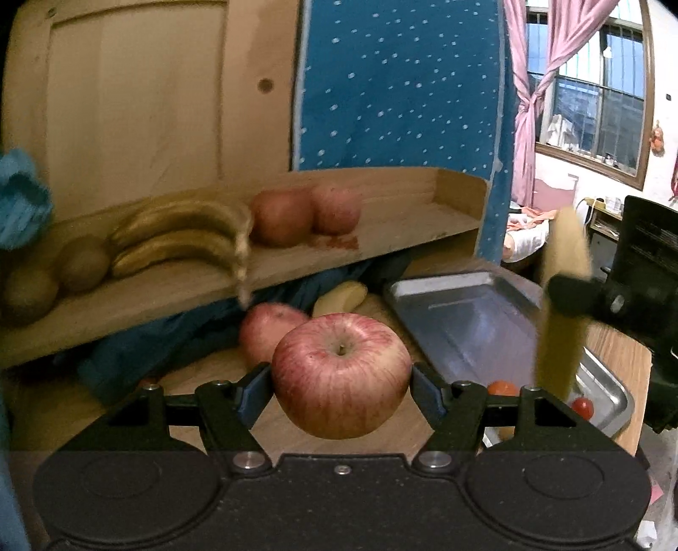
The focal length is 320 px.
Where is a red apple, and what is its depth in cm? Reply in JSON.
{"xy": [340, 370], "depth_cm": 12.6}
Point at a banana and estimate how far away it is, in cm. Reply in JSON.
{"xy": [163, 215], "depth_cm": 26.7}
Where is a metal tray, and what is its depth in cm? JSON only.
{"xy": [471, 322], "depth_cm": 35.6}
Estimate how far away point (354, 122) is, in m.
0.406
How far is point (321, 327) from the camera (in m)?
0.148
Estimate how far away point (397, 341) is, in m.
0.144
